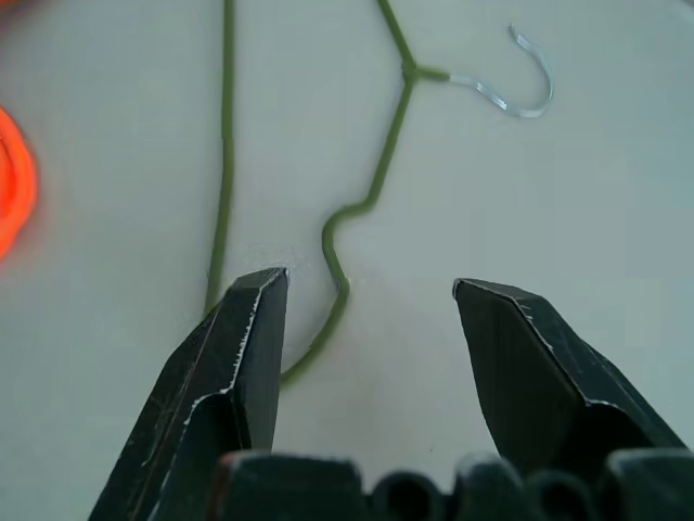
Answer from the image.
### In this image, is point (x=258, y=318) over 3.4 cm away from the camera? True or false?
true

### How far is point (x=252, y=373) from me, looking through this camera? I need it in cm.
about 6.6 cm

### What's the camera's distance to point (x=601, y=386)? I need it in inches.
about 2.4 in

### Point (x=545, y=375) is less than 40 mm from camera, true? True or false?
false

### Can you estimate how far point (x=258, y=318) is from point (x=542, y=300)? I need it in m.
about 0.049 m

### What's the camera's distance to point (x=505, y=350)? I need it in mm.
about 76 mm

